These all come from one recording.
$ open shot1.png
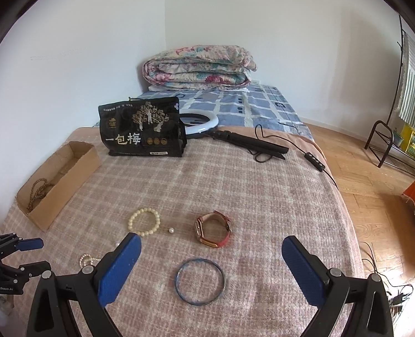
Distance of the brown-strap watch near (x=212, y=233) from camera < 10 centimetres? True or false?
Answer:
false
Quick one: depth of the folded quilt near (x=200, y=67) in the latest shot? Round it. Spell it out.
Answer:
ninety-six centimetres
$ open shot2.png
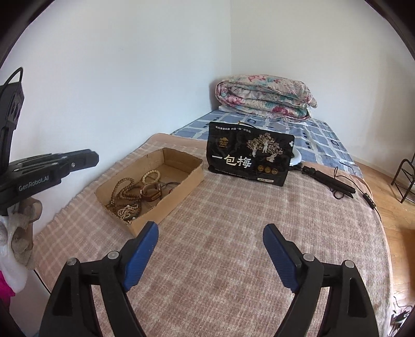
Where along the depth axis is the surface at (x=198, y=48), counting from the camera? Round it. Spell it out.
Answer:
seventy-six centimetres
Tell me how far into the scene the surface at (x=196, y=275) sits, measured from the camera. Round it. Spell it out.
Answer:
twenty-four centimetres
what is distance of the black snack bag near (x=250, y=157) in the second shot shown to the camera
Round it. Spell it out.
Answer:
forty-two centimetres
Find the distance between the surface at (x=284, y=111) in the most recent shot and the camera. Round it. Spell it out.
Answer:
ninety-seven centimetres
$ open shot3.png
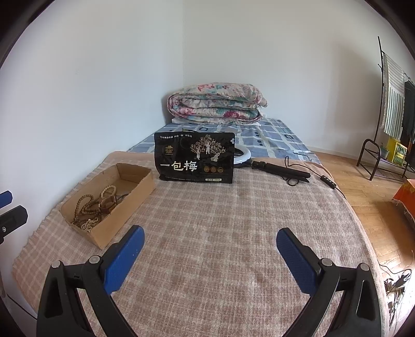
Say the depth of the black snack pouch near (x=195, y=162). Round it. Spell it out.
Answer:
forty-six centimetres
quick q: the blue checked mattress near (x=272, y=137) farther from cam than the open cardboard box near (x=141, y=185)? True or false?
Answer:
true
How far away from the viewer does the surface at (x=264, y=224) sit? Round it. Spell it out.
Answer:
thirty-three centimetres
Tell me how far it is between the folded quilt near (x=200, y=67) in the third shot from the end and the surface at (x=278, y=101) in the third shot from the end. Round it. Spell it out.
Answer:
fifty-three centimetres
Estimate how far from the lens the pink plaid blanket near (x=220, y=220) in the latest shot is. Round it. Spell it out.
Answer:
thirty-five centimetres
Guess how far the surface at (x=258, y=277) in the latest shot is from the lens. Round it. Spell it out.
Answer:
twenty-three centimetres
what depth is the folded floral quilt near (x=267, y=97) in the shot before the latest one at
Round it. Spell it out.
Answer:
ninety-six centimetres
